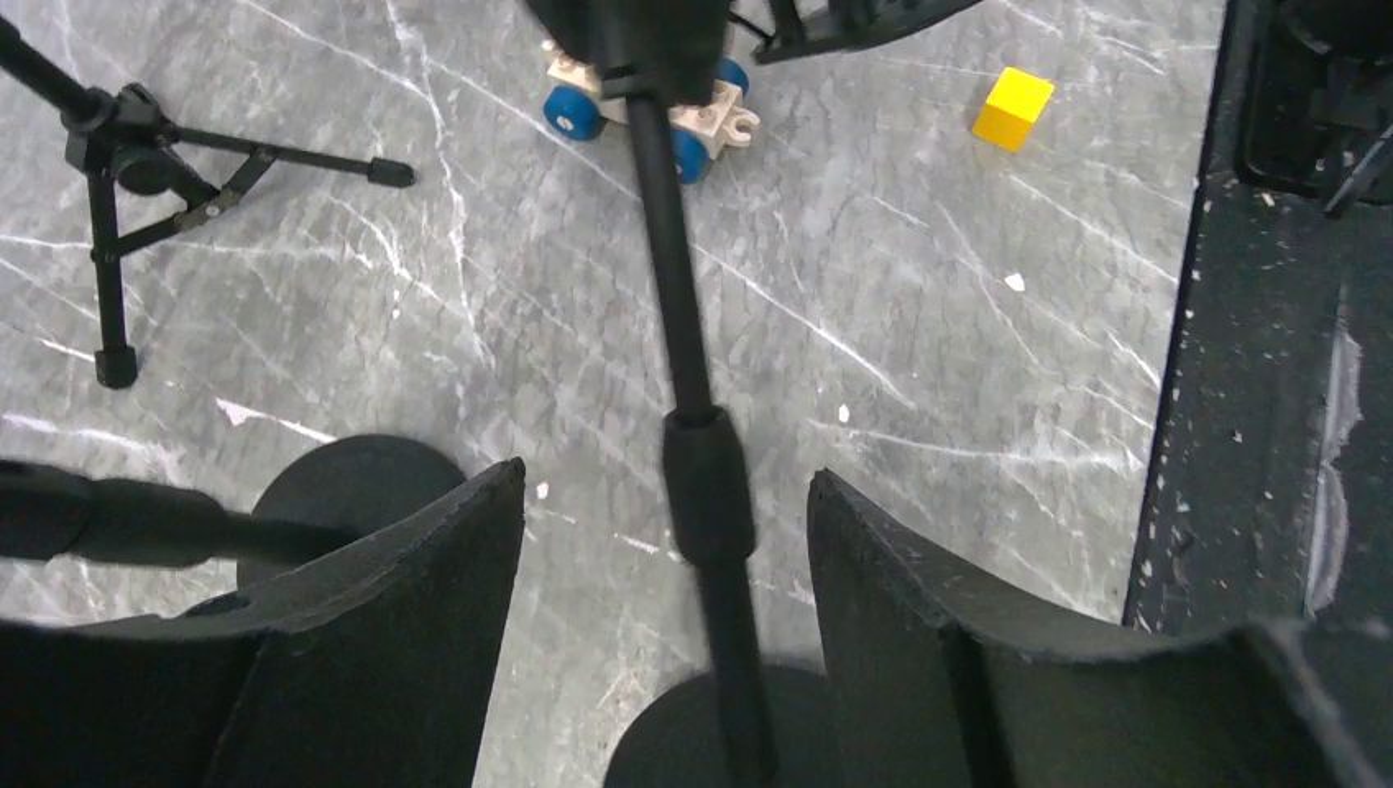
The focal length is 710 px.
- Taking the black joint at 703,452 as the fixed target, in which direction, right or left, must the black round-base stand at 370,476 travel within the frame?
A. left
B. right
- B
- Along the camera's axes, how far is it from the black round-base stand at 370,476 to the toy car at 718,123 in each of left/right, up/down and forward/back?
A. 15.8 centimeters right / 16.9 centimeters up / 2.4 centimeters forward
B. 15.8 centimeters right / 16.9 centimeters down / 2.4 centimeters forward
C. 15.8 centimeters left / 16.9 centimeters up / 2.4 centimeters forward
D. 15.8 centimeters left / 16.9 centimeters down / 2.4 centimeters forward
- A
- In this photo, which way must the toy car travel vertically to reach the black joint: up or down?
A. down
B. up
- A
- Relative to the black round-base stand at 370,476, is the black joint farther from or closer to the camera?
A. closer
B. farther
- A
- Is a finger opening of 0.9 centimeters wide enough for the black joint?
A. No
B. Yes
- A
